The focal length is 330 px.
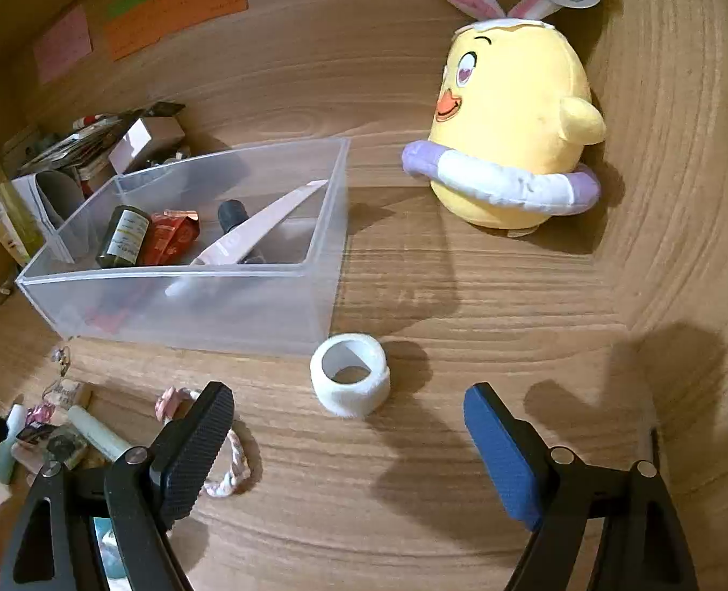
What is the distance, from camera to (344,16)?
246mm

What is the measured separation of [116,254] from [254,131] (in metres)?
0.219

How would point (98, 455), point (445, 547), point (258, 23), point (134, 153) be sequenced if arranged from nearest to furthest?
point (445, 547) → point (98, 455) → point (258, 23) → point (134, 153)

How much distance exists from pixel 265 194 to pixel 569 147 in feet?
0.824

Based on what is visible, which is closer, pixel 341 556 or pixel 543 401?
pixel 341 556

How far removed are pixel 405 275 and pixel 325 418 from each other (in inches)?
4.61

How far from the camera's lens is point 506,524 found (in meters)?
0.116

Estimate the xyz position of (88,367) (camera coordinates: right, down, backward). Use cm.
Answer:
(-21.6, 5.7, -19.1)

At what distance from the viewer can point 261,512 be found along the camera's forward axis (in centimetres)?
12.8

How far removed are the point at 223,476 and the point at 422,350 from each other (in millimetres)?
131

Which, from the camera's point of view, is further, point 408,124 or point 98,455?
point 408,124

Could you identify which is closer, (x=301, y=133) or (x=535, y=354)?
(x=535, y=354)

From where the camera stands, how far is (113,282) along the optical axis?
152mm

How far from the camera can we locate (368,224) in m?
0.286

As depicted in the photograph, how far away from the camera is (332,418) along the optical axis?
16.4 cm

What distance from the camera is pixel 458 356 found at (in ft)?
0.608

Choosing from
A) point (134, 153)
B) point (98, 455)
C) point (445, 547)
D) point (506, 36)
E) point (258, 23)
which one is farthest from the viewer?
point (134, 153)

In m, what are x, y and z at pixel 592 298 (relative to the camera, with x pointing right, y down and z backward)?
(0.170, 0.002, -0.205)

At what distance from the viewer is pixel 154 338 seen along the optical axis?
0.195m

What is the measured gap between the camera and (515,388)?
16.7cm

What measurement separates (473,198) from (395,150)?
0.190 meters

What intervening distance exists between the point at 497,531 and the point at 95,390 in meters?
0.268

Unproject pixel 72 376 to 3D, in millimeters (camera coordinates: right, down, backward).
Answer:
(-233, 65, -184)
